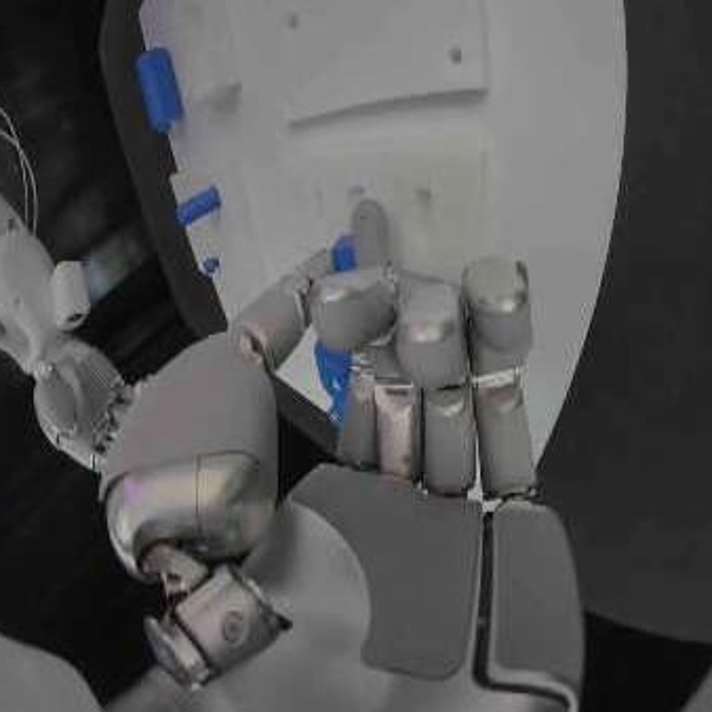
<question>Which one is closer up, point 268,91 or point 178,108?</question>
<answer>The closer one is point 268,91.</answer>
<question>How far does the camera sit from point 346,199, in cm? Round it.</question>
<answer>I'd say 14 cm.</answer>
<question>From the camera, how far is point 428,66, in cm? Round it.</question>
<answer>8 cm or so.</answer>
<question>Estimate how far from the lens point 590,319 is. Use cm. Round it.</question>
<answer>Roughly 10 cm.</answer>
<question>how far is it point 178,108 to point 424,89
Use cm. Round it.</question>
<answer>~24 cm</answer>
